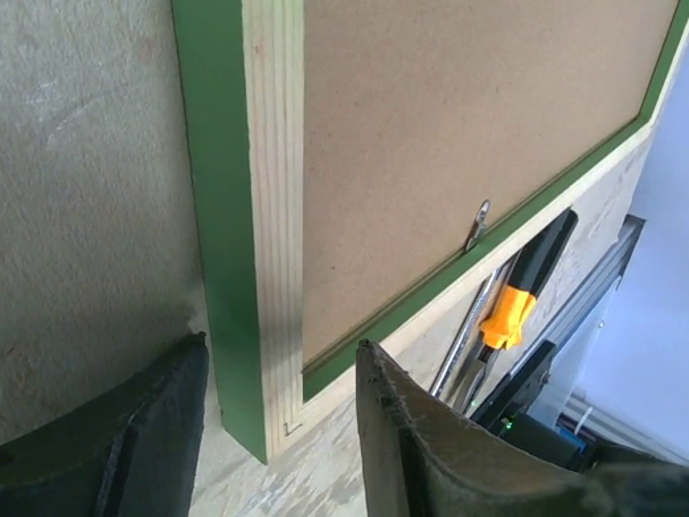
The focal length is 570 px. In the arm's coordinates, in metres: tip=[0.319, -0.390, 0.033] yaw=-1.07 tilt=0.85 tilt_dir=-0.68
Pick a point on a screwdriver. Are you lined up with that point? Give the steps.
Screwdriver: at (538, 257)
Going straight down, the gripper lands at: (281, 348)
Error right in the image ~ 0.205 m
Error up in the image ~ -0.065 m (as if seen from straight overhead; perspective puts the point's pixel above the landing spot)
Image right, in the arm's axes = (cos(yaw), sin(yaw)) = (cos(-1.07), sin(-1.07)) = (0.480, -0.877)
Image up, in the arm's axes = (-sin(yaw), cos(yaw)) = (0.877, 0.480)
Move = error right * image right + error up * image up = 0.205 * (0.480, -0.877) + (-0.065) * (0.877, 0.480) = (0.041, -0.211) m
New position = tip + move = (0.319, -0.390) + (0.041, -0.211) = (0.360, -0.601) m
Distance to move = sqrt(0.041**2 + (-0.211)**2) = 0.215 m
Lined up (within 0.02 m)? 0.215 >= 0.02, so no
